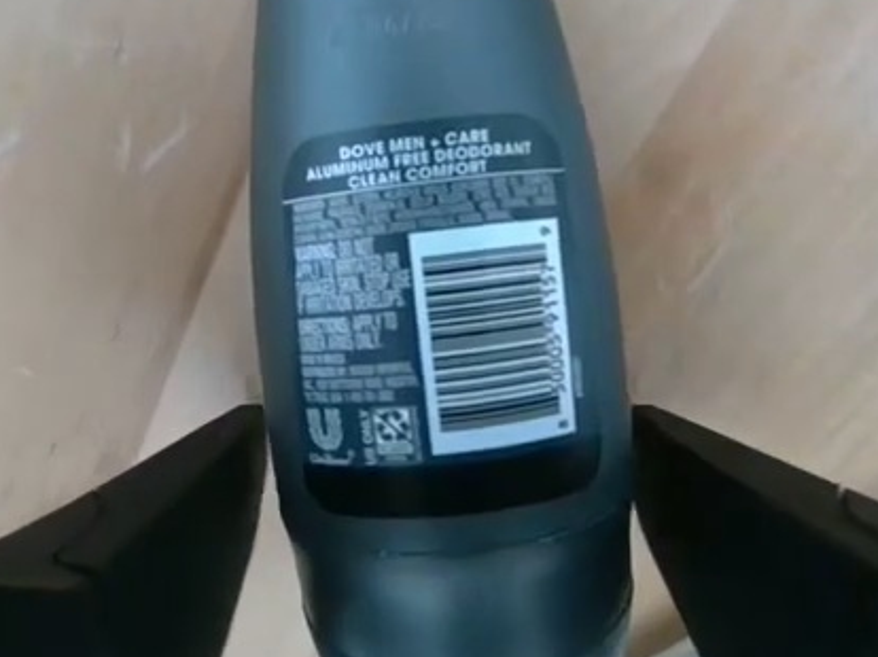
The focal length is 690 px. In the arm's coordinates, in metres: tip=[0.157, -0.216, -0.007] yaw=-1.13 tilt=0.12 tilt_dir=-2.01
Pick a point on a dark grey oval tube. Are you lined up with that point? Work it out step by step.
Dark grey oval tube: at (429, 295)
Spot straight below the gripper: (450, 442)
Gap right in the image ≈ -0.008 m
Gap up in the image ≈ 0.038 m
Image right, in the arm's axes = (cos(yaw), sin(yaw)) = (cos(-1.13), sin(-1.13)) = (0.427, -0.904)
Image up, in the arm's axes = (-sin(yaw), cos(yaw)) = (0.904, 0.427)
Move = gap right × image right + gap up × image up = -0.008 × (0.427, -0.904) + 0.038 × (0.904, 0.427) = (0.031, 0.023) m
Goal = tip + move = (0.157, -0.216) + (0.031, 0.023) = (0.188, -0.193) m
Distance to move = √(0.031² + 0.023²) = 0.039 m
Lined up (within 0.02 m)? 0.039 ≥ 0.02, so no
